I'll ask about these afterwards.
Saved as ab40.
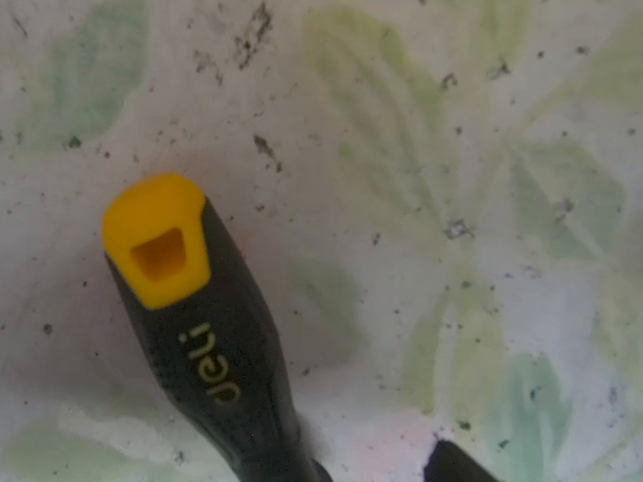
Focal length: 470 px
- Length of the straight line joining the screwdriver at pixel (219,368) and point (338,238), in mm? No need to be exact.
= 43
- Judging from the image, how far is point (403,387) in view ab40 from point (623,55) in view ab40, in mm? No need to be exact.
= 88
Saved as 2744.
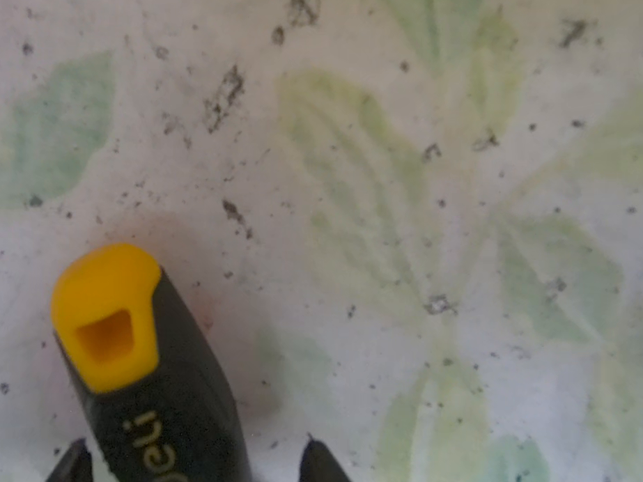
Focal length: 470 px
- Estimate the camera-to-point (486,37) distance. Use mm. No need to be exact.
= 103
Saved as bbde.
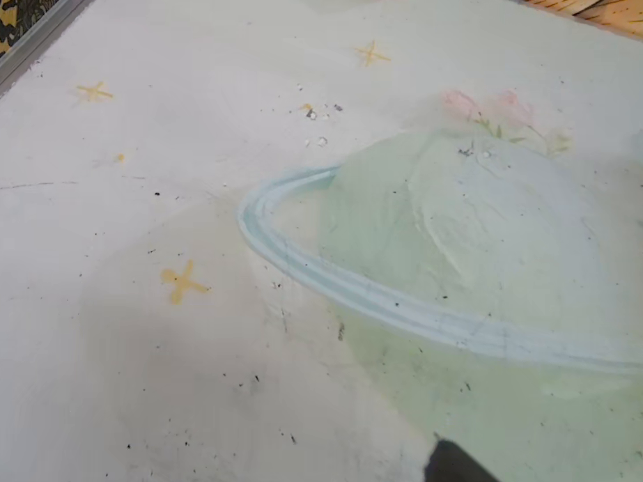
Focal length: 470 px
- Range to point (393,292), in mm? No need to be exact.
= 257
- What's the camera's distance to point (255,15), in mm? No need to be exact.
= 348
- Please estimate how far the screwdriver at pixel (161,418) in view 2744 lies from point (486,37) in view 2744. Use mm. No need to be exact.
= 92
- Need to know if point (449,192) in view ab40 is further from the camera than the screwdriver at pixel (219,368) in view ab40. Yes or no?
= Yes
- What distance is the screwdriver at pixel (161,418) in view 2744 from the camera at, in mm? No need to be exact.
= 77
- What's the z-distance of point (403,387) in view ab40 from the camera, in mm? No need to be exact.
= 132
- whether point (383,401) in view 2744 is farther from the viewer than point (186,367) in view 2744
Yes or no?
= Yes
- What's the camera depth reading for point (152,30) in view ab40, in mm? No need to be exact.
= 88
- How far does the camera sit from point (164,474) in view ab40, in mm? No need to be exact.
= 116
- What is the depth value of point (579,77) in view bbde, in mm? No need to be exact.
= 395
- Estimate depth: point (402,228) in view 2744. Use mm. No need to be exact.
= 109
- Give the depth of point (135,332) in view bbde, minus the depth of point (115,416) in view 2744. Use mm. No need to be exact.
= 132
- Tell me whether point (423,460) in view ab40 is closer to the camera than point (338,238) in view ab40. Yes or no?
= No
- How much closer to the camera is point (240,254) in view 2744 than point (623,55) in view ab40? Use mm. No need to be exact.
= 25
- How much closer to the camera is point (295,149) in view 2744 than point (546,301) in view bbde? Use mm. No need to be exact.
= 183
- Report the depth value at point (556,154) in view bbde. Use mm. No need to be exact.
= 343
